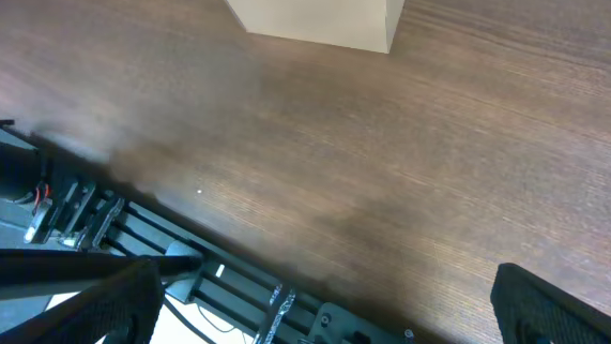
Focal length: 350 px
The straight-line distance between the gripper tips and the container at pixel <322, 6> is 31.1 centimeters.
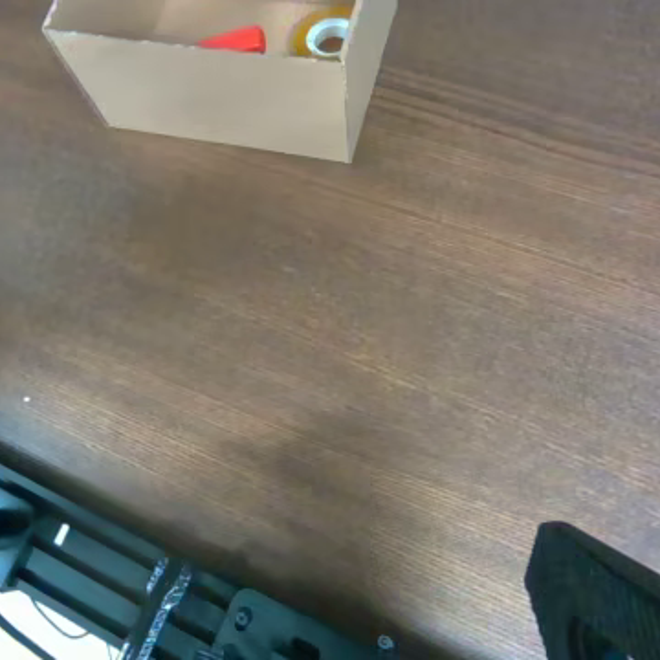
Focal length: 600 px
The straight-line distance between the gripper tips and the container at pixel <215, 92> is 32.9 centimeters.
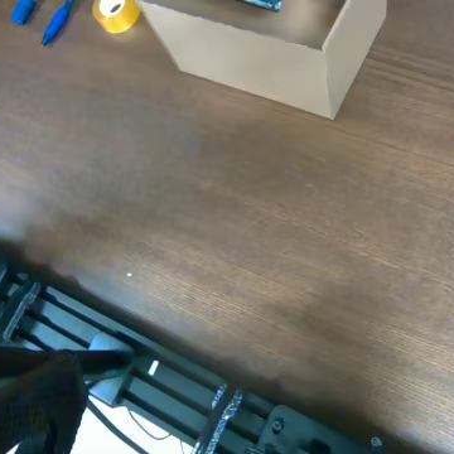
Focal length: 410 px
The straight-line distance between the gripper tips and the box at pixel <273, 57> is 31.5 centimeters.
